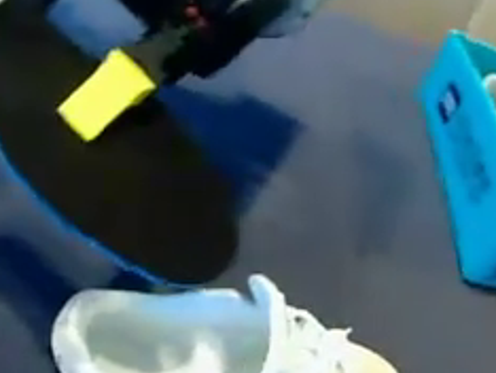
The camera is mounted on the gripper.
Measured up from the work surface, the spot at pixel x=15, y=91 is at 10 in.
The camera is 15 in above the work surface.
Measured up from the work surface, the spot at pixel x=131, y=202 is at 9 in.
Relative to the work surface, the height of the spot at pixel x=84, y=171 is 9 in.
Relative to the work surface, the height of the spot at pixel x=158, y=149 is 9 in.
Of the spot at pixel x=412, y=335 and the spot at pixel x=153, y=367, the spot at pixel x=153, y=367 is higher.
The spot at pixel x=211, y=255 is 8 in above the work surface.
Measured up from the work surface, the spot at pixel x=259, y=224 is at 0 in.
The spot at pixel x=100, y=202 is 9 in above the work surface.
